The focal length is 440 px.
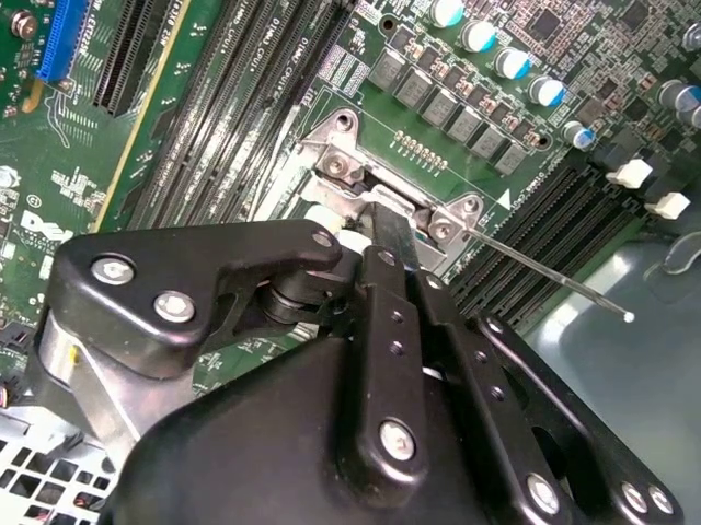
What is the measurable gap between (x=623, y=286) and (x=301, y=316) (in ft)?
0.439

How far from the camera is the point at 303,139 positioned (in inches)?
5.84

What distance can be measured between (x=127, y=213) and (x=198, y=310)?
3.96 inches

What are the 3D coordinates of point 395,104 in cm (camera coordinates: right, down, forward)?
(1.6, -5.2, 14.4)

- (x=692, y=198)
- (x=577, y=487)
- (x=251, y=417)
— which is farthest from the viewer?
(x=692, y=198)

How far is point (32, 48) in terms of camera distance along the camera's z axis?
4.73 inches

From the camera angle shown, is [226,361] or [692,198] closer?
[692,198]

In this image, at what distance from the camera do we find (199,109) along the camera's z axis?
14.2 centimetres

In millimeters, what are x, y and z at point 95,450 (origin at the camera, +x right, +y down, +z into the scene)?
(-153, 115, 261)

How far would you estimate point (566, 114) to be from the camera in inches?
5.72

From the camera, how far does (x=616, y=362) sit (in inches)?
6.15

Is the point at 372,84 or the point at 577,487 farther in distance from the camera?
the point at 372,84

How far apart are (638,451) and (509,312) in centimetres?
6.7

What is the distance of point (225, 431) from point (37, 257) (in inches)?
6.34

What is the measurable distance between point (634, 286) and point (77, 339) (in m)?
0.181

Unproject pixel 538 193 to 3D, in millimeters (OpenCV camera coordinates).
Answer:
(70, -25, 159)

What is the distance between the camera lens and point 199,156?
0.492 ft

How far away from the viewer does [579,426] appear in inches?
3.73

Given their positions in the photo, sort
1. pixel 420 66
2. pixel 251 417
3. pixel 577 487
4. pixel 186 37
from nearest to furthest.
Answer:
1. pixel 251 417
2. pixel 577 487
3. pixel 186 37
4. pixel 420 66

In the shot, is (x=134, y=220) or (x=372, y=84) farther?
(x=134, y=220)

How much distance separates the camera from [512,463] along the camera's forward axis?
0.067 m

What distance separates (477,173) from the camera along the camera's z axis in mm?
156
